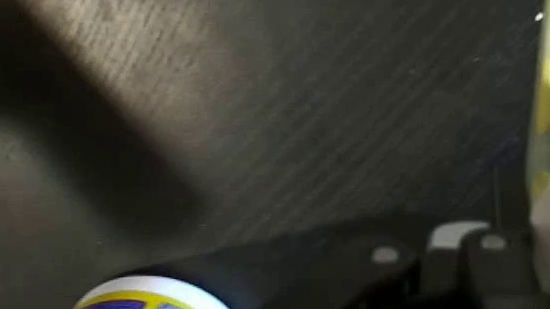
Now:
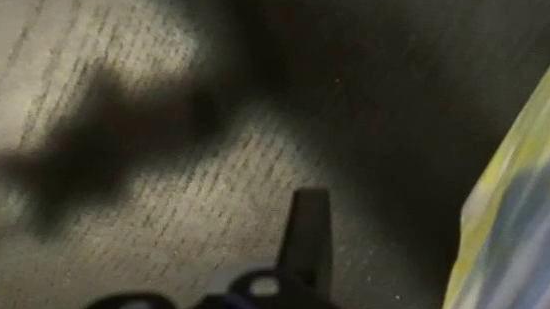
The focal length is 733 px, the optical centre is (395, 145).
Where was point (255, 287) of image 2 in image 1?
on the gripper
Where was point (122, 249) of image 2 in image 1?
out of view
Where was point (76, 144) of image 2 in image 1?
out of view
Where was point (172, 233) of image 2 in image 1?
out of view
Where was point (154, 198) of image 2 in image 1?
out of view
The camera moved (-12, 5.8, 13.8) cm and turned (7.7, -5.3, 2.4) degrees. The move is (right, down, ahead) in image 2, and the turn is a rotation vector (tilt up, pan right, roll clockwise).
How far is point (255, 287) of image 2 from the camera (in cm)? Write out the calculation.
Match in image 1: it moves with the camera, so can't triangulate
Estimated depth ≈ 11.4 cm
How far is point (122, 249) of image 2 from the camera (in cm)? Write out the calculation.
Match in image 1: out of view, so can't triangulate
Estimated depth ≈ 28.0 cm
